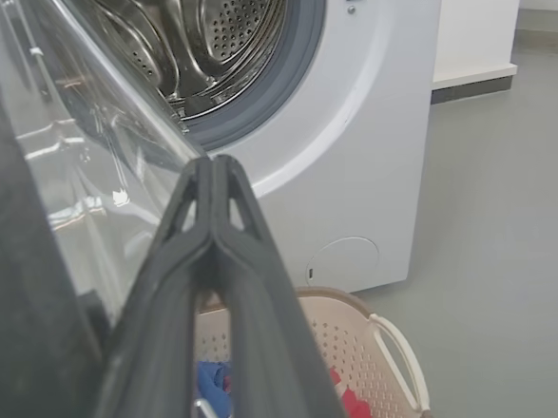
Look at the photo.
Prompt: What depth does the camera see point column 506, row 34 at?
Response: Depth: 50.0 inches.

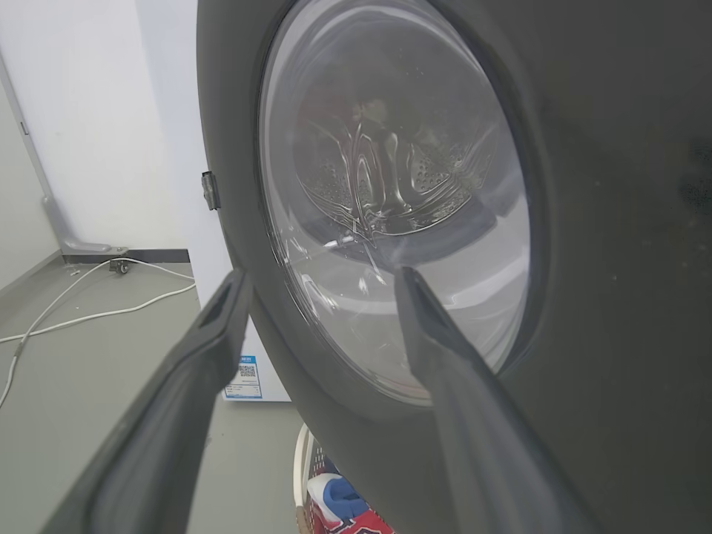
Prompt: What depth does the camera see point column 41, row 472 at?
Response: Depth: 22.3 inches.

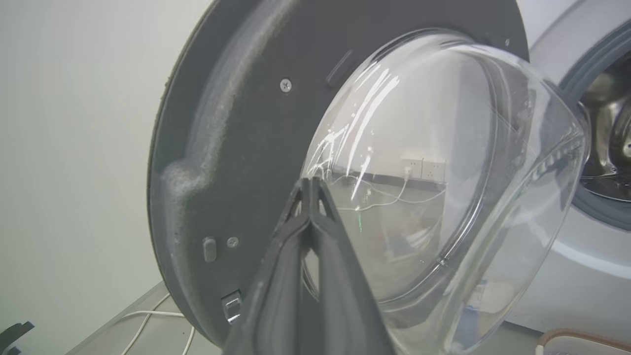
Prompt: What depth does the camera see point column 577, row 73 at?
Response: Depth: 12.7 inches.

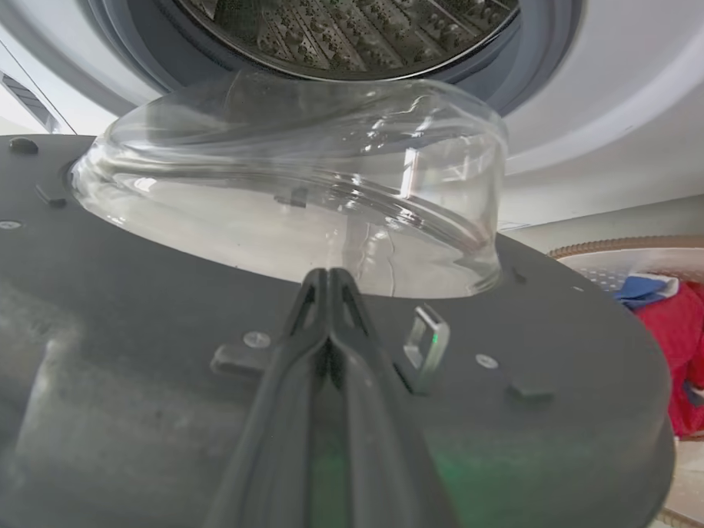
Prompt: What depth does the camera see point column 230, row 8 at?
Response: Depth: 16.6 inches.

